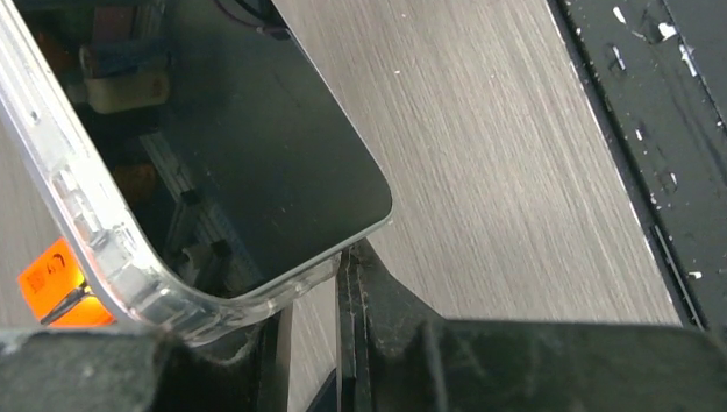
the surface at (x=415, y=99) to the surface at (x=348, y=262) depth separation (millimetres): 307
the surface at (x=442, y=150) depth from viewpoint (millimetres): 417
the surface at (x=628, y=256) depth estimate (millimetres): 380
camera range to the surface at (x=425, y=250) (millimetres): 419
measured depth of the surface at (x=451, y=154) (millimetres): 415
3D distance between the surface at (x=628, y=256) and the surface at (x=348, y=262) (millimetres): 329
